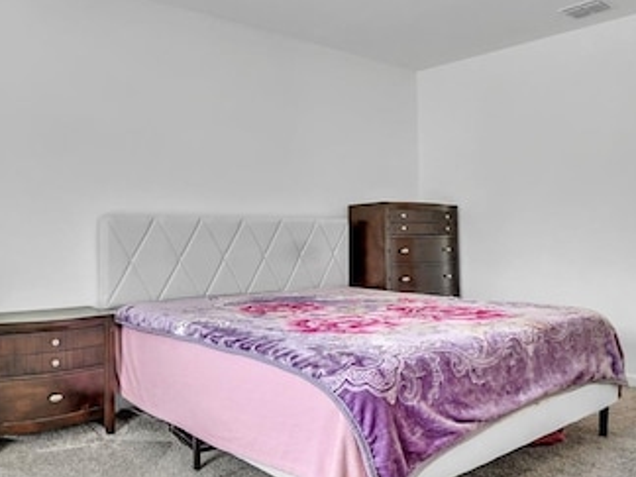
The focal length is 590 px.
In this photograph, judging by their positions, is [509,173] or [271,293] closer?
[271,293]

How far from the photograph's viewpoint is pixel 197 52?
14.2 ft

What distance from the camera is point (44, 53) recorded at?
11.8ft

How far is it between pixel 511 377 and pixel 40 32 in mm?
3324

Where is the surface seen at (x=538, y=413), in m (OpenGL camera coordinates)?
(1.00, -0.80, -2.78)

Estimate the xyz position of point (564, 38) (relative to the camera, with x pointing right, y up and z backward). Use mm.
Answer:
(1976, 1620, -4917)

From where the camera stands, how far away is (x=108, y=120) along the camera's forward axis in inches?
153

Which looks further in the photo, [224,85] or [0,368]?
[224,85]

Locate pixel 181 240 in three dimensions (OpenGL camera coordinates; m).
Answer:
(-0.95, -0.01, -4.04)

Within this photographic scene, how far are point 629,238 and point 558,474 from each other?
7.86 ft

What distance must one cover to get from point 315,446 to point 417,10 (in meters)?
3.37

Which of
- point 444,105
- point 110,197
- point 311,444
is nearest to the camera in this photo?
point 311,444

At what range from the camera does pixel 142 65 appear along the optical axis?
4039 millimetres

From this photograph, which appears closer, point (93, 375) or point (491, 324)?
point (491, 324)

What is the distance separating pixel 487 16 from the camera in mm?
4501

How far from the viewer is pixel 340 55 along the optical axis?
529cm

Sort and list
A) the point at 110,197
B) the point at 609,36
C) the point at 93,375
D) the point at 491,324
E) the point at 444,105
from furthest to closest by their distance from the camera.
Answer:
the point at 444,105 > the point at 609,36 > the point at 110,197 > the point at 93,375 > the point at 491,324

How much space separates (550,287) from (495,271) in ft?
1.68

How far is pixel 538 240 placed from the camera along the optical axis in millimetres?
5104

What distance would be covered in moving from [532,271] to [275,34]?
9.60 feet

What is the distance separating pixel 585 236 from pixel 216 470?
11.4 ft

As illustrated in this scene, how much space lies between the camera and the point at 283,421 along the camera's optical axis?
221 centimetres

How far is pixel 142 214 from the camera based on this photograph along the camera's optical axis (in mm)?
3914
